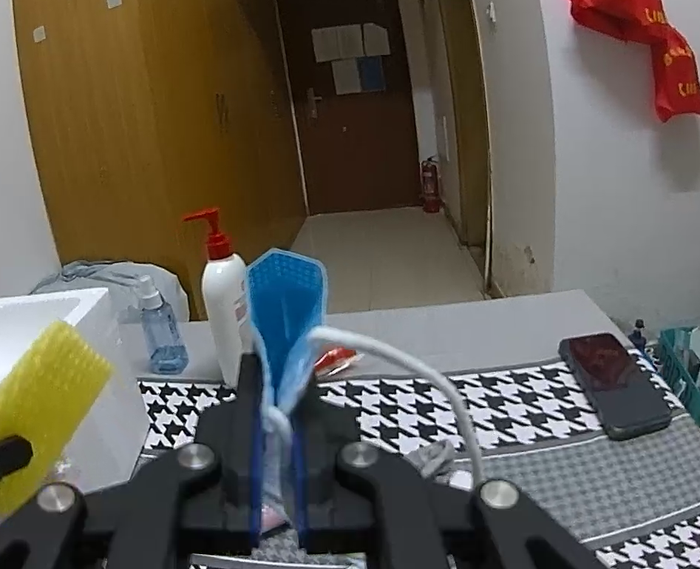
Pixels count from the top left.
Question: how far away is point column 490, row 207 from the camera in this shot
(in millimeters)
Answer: 2150 mm

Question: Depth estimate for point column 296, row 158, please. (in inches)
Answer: 148.3 in

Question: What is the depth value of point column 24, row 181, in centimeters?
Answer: 136.1 cm

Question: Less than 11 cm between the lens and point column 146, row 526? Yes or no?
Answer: yes

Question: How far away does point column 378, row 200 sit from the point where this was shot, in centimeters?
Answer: 398.8 cm

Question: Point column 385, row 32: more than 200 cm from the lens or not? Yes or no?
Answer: yes

